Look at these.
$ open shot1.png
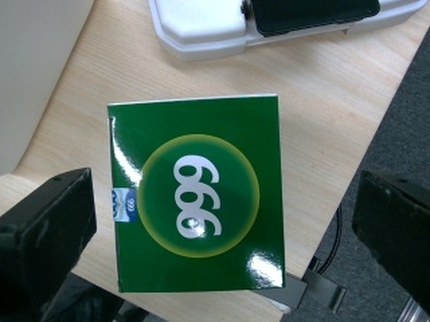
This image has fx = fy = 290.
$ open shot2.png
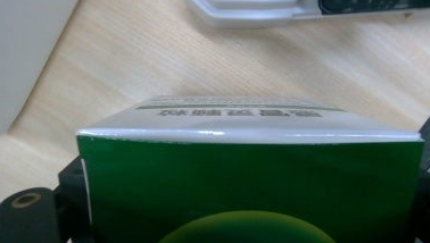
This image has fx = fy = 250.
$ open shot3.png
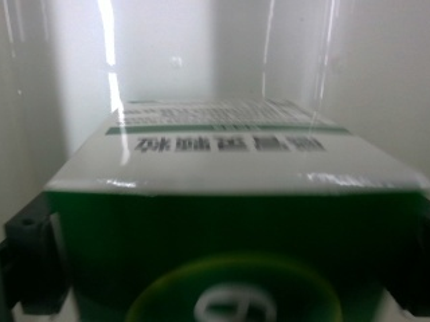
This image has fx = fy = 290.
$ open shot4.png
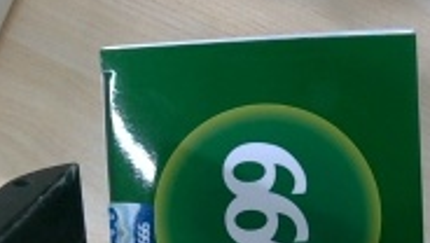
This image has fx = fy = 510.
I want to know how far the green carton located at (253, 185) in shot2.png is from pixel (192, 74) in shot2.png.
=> 107 millimeters
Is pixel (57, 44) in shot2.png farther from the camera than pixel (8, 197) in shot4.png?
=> yes
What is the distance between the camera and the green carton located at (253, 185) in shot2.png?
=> 53 millimeters
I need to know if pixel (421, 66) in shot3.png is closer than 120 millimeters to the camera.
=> no
